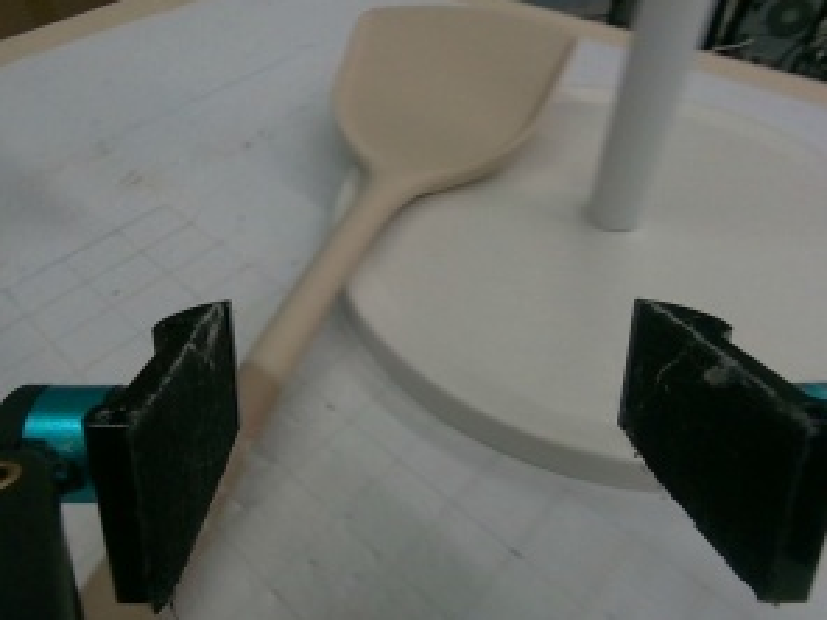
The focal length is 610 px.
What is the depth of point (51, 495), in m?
0.061
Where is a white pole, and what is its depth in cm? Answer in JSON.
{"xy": [663, 15], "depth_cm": 16.8}
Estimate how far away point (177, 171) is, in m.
0.280
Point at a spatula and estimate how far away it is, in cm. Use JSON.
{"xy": [454, 68], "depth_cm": 26.0}
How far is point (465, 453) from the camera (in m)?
0.171
